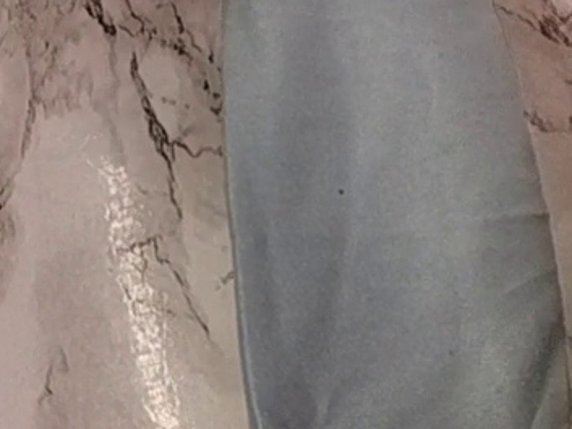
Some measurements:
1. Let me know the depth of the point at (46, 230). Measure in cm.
about 13.4 centimetres
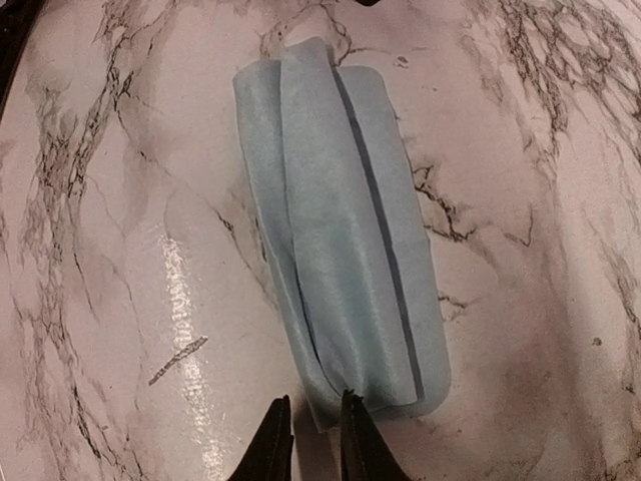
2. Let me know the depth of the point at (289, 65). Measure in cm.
about 12.4 centimetres
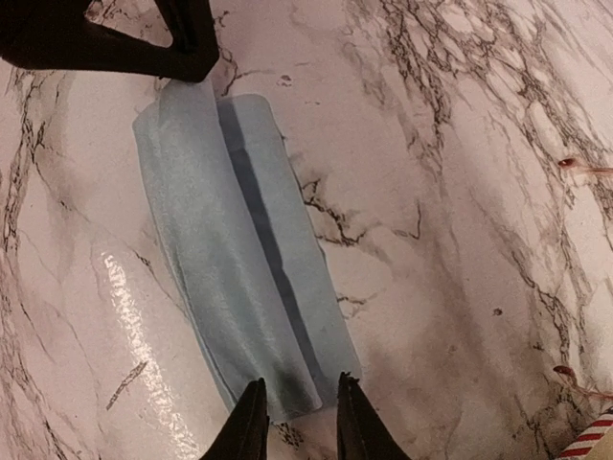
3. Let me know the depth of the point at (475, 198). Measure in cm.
about 13.7 centimetres
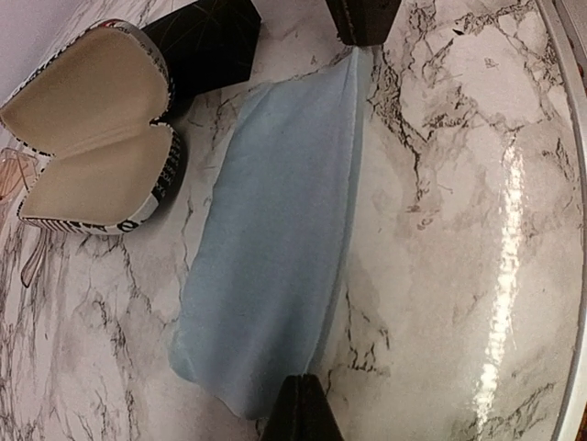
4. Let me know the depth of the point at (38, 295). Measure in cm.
about 17.2 centimetres
